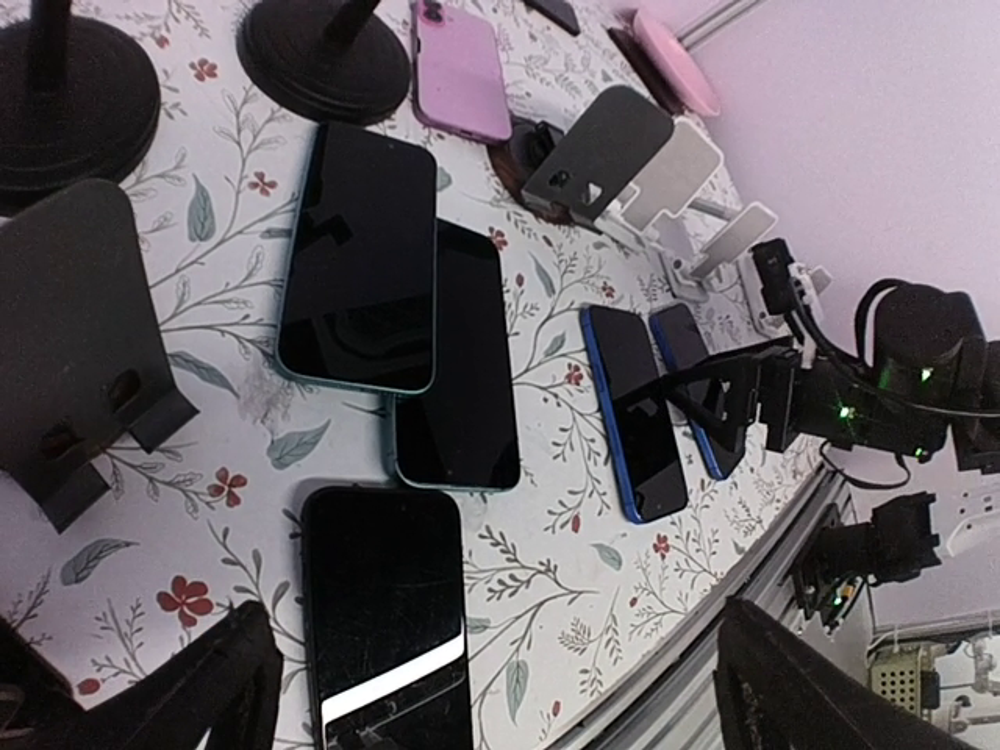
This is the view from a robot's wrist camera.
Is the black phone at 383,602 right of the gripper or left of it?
left

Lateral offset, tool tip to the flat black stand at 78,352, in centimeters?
11.7 cm to the left

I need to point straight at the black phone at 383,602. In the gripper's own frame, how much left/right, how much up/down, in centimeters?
4.5 cm to the left and 8.2 cm down

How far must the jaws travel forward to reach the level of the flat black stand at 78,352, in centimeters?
approximately 4.6 cm

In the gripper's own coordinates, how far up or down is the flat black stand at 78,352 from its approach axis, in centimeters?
4.0 cm up

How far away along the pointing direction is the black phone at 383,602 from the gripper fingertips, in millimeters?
approximately 74 mm

